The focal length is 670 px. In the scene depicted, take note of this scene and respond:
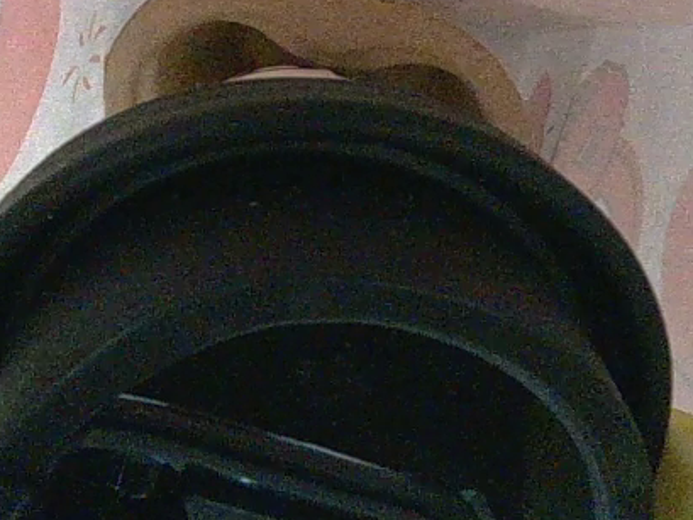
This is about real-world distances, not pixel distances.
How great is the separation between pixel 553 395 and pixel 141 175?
0.163 ft

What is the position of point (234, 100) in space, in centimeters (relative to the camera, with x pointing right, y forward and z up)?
(-1.2, 7.1, 1.7)

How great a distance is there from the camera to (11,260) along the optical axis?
0.074m

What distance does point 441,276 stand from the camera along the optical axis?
6.7 centimetres

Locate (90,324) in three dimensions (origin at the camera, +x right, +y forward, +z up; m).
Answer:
(-0.026, 0.066, -0.006)

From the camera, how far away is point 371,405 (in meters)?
0.079

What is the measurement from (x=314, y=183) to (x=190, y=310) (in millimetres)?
20

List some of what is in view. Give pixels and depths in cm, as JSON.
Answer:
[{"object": "brown moulded cardboard carrier", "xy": [297, 24], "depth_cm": 13.2}, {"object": "takeout coffee", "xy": [297, 305], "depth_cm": 6.3}]

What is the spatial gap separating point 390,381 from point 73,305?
0.036m

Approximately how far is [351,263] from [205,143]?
0.021 m

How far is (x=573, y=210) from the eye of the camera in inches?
3.05

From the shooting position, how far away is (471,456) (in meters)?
0.082

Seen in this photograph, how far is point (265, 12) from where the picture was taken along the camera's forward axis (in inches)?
5.17

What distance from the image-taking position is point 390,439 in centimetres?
8.0

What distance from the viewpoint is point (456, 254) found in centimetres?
7.1
